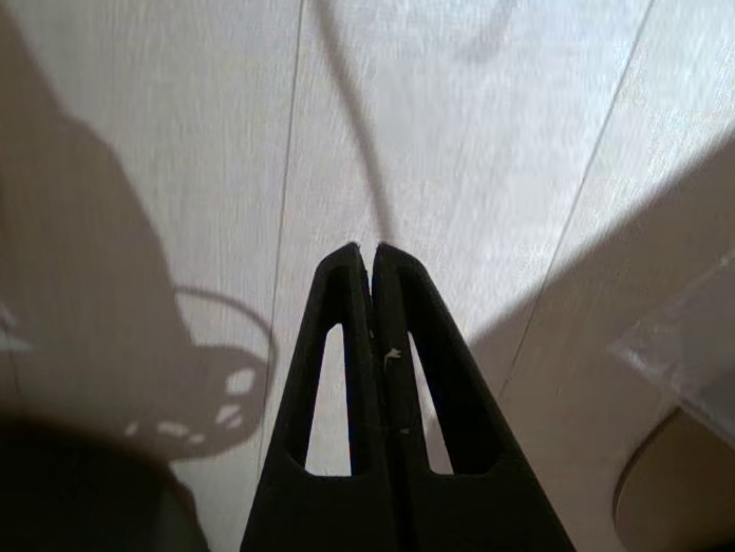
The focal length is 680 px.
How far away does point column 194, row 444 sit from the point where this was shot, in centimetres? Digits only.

60.3

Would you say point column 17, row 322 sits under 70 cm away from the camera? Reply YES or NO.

YES

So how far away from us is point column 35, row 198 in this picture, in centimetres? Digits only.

45.5

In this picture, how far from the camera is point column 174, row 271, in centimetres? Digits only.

50.5

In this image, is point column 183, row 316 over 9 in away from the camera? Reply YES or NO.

YES

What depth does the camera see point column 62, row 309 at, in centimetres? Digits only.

50.9

